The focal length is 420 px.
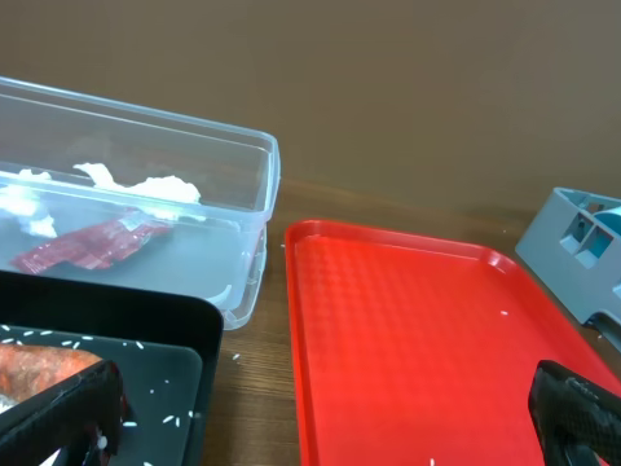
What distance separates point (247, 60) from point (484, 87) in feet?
1.034

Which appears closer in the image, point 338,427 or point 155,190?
point 338,427

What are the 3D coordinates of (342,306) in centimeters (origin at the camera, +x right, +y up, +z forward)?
(3.0, -6.8, 38.9)

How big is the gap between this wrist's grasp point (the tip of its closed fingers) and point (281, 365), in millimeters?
233

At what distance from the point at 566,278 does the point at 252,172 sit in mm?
392

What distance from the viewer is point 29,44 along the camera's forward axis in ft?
1.696

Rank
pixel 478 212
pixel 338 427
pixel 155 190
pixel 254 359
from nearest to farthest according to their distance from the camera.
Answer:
1. pixel 338 427
2. pixel 254 359
3. pixel 155 190
4. pixel 478 212

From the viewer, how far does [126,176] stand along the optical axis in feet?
1.490

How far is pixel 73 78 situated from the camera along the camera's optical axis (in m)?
0.537

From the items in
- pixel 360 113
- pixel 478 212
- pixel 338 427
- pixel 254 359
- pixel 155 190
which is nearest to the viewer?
pixel 338 427

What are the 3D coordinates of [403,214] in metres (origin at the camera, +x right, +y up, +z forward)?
(0.134, 0.027, 0.599)

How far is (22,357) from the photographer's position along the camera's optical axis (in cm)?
23.5

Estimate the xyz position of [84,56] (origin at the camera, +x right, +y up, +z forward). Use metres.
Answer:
(-0.276, 0.216, 0.525)

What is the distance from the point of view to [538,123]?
0.581 metres

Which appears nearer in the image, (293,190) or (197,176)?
(197,176)

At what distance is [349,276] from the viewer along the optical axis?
43.3 cm

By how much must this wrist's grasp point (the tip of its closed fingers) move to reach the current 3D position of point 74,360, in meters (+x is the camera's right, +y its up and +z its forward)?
(-0.133, -0.036, 0.139)

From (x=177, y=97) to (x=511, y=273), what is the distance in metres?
0.480

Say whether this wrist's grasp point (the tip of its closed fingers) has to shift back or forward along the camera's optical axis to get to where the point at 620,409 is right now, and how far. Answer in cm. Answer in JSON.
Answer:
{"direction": "back", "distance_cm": 2.9}

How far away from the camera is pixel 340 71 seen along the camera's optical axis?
54.1 centimetres

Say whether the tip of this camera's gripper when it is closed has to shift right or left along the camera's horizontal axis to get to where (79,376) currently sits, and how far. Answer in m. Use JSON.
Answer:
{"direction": "left", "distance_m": 0.049}

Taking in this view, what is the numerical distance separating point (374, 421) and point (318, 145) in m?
0.395

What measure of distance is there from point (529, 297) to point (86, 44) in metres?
0.607

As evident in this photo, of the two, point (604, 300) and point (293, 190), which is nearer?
point (604, 300)

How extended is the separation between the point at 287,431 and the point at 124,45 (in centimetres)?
48.4

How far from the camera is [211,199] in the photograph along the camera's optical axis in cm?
47.0

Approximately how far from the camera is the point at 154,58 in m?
0.529
